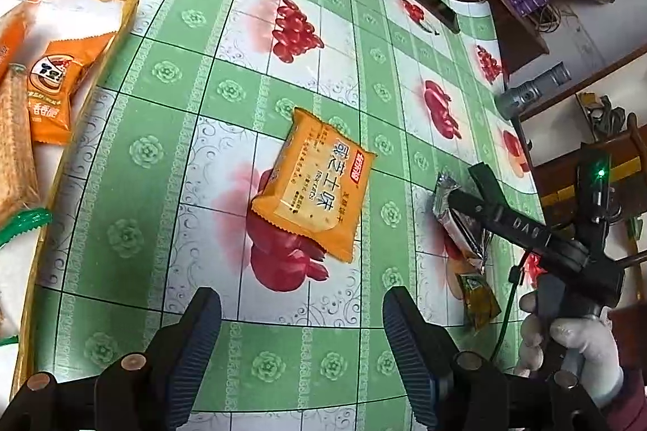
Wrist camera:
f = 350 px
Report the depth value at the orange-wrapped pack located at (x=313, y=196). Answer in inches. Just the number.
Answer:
9.3
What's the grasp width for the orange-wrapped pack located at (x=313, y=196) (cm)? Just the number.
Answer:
7.1
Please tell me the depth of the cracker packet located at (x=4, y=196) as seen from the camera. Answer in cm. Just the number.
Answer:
12.1
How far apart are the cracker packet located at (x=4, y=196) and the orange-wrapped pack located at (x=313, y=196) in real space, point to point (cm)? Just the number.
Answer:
19.0
